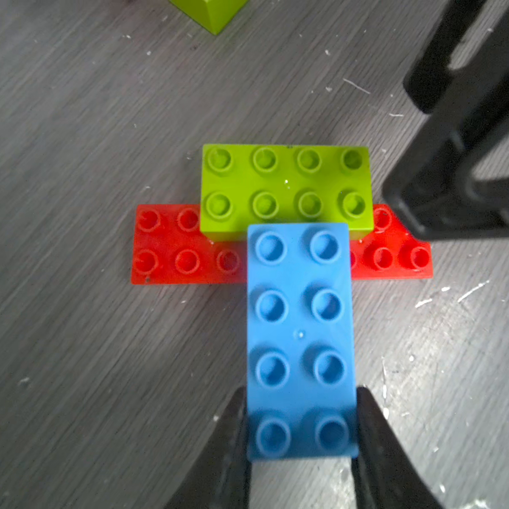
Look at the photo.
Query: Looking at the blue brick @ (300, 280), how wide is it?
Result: 0.031 m
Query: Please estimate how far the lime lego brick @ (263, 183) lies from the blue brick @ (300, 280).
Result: 0.038 m
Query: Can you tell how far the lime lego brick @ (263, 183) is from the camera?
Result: 0.103 m
